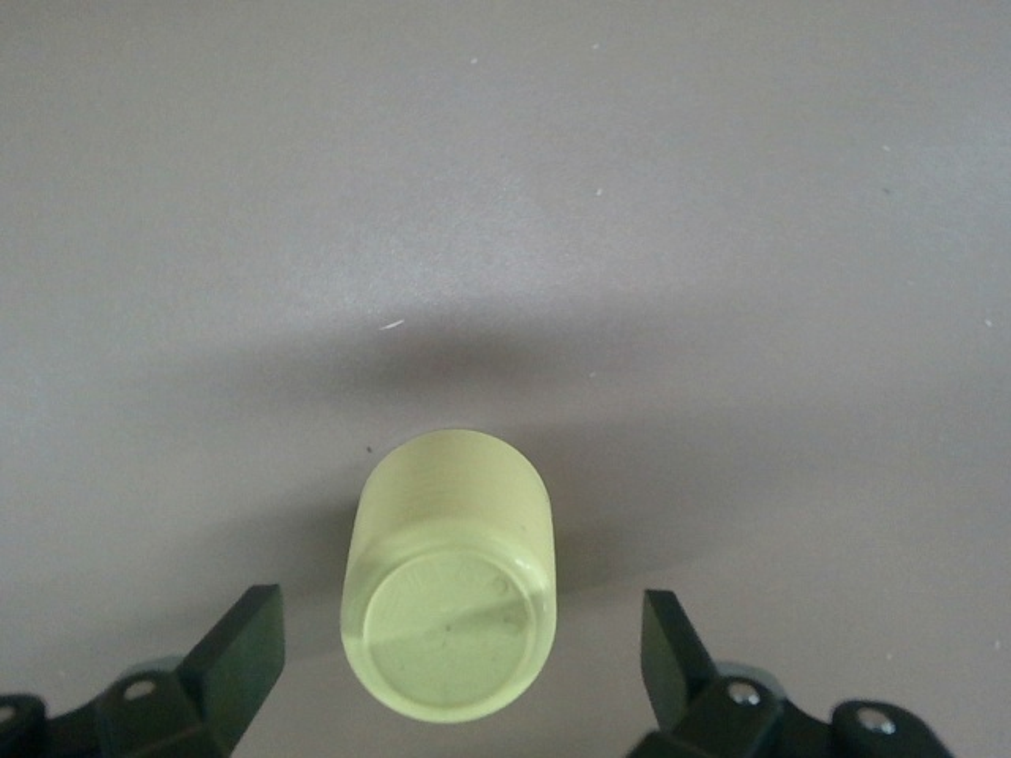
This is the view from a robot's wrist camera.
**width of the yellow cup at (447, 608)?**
5.5 cm

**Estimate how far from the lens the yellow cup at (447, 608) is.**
15.5 cm

